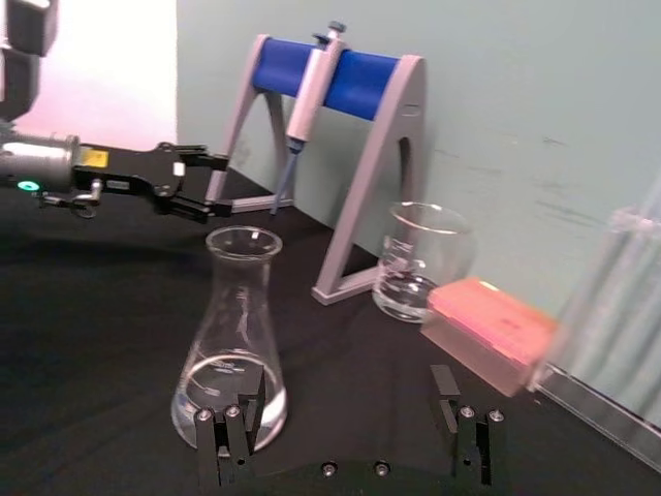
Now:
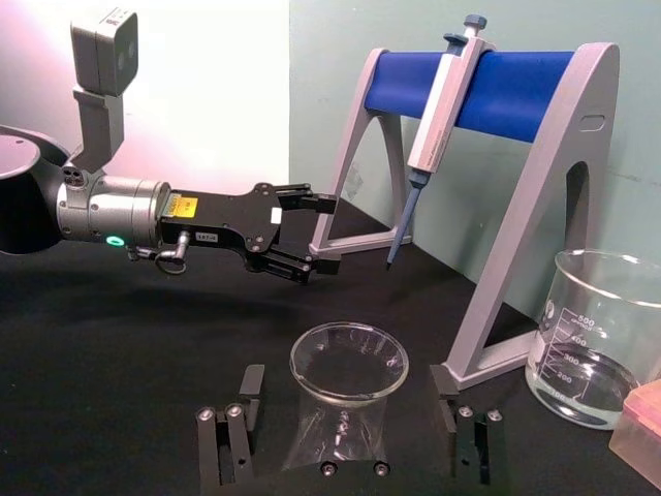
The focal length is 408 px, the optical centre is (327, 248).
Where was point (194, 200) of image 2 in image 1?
[105, 153]
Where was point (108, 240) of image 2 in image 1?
[21, 185]
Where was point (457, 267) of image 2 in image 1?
[328, 223]
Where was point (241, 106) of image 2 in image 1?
[125, 72]
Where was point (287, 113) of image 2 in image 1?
[174, 83]
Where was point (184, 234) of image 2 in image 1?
[97, 180]
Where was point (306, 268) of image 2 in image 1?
[206, 209]
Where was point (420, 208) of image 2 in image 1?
[300, 175]
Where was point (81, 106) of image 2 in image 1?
[7, 61]
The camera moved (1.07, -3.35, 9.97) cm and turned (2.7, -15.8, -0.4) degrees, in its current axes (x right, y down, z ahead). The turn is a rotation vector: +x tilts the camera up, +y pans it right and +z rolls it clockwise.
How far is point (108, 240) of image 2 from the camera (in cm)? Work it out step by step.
In image 1: (21, 185)
Lens distortion: small
Corrected for the turn = (21, 185) rotated by (-2.7, 15.8, 0.4) degrees = (171, 211)
Parallax in x = 171 - 108 = 63 px
Pixels from centre = 171 - 327 = -156 px
Depth = (focal length * move right - pixels from centre * move ahead) / parallax = (408 * 1.07 - (-156) * 9.97) / 63 = (436.56 - (-1555.32)) / 63 = 1991.88 / 63 = 31.6 cm
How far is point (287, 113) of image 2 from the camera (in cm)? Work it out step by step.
In image 1: (174, 83)
Lens distortion: small
Corrected for the turn = (174, 83) rotated by (-2.7, 15.8, 0.4) degrees = (296, 113)
Parallax in x = 296 - 287 = 9 px, too small to triangulate
Depth by eye ~ 102.1 cm
